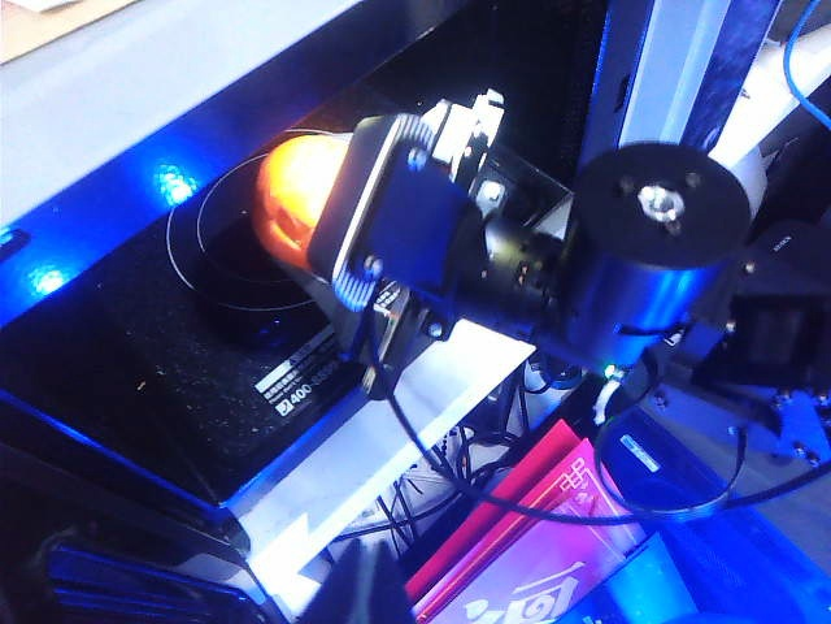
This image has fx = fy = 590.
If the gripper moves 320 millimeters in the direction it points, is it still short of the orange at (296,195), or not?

No.

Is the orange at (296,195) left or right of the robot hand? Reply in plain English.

For alignment with the orange at (296,195), the direction of travel is left.

